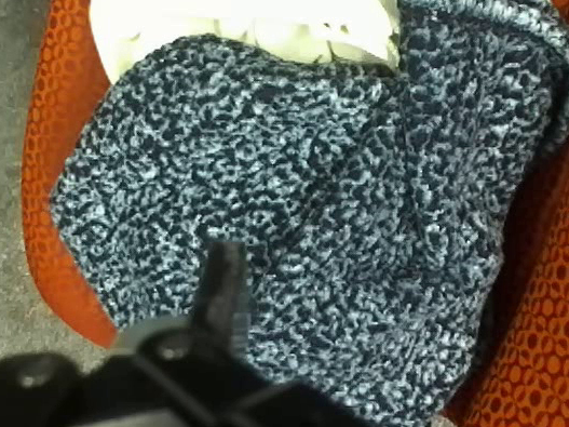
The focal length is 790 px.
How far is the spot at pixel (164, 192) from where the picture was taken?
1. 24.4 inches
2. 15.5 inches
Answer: 1.
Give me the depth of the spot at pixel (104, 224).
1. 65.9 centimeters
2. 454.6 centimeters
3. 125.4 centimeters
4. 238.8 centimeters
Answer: 1.
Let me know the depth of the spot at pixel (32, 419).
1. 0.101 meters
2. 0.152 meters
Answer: 1.
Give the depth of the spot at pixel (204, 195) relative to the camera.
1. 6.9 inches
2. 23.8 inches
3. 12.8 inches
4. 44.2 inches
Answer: 2.
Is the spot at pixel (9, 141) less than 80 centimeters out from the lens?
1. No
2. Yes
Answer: 1.
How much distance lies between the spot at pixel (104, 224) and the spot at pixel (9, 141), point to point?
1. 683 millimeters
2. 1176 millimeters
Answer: 1.
